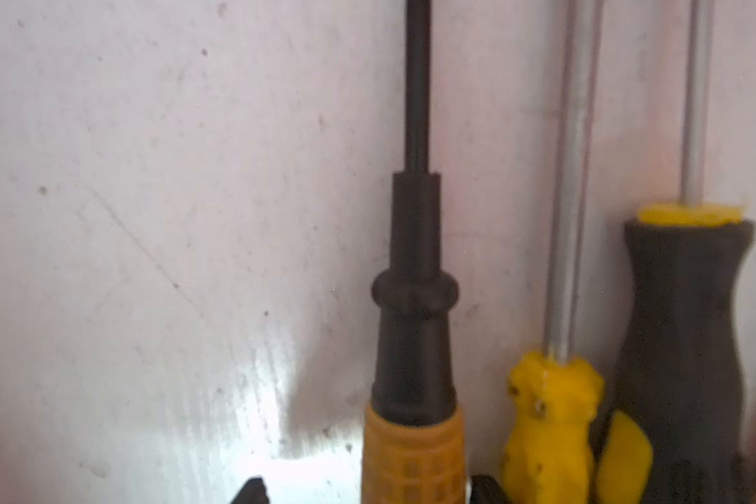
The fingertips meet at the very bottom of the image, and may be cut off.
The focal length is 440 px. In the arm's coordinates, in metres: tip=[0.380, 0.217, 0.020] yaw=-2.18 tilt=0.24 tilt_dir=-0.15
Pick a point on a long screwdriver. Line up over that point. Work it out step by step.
Long screwdriver: pixel (554, 382)
Where the gripper would land: (383, 501)
Error right in the image ≈ 0.032 m
Error up in the image ≈ 0.032 m
Image right, in the arm's axes = (cos(yaw), sin(yaw)) = (cos(-2.18), sin(-2.18)) = (-0.572, -0.820)
Image up, in the arm's axes = (-sin(yaw), cos(yaw)) = (0.820, -0.572)
Move = error right × image right + error up × image up = 0.032 × (-0.572, -0.820) + 0.032 × (0.820, -0.572) = (0.008, -0.045) m
Target = tip + move = (0.380, 0.217) + (0.008, -0.045) = (0.388, 0.172) m
Distance to move = √(0.008² + (-0.045)²) = 0.046 m
Lined up before the move (within 0.02 m)? 0.046 ≥ 0.02, so no
